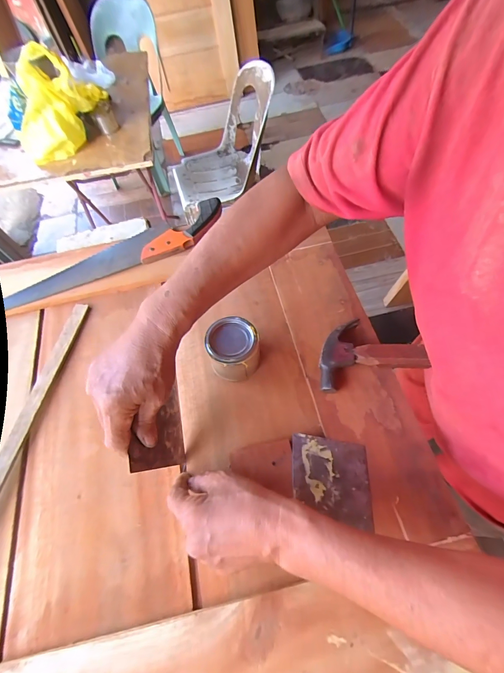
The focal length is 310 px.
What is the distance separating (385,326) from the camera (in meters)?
1.56

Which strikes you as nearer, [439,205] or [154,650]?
[439,205]

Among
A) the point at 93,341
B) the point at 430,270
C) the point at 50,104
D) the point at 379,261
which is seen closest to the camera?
the point at 430,270

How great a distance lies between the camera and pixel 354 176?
28.9 cm

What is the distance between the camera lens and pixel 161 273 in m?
0.55

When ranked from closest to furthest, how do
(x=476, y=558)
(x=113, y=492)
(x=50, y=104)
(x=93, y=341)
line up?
(x=476, y=558) < (x=113, y=492) < (x=93, y=341) < (x=50, y=104)

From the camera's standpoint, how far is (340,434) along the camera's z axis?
399 mm

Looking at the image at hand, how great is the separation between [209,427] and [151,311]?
18.7 cm

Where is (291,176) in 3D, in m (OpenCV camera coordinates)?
(0.042, -0.167, 0.327)

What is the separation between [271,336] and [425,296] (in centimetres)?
22.5

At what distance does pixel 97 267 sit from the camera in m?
0.55

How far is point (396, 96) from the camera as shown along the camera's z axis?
0.782ft

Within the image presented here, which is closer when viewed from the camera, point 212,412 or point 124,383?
point 124,383

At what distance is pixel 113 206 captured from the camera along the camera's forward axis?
1902mm

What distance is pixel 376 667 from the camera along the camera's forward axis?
11.64 inches

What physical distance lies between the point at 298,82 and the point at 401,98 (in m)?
2.61

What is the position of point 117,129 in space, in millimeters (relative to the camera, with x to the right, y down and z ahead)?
(-428, -662, 1011)

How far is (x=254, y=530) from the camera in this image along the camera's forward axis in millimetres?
289

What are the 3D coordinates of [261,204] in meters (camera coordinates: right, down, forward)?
(0.011, -0.142, 0.338)

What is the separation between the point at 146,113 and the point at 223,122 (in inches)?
62.73

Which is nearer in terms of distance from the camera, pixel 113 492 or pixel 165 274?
pixel 113 492

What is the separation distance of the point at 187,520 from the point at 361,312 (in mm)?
366

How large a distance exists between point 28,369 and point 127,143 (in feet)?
2.68
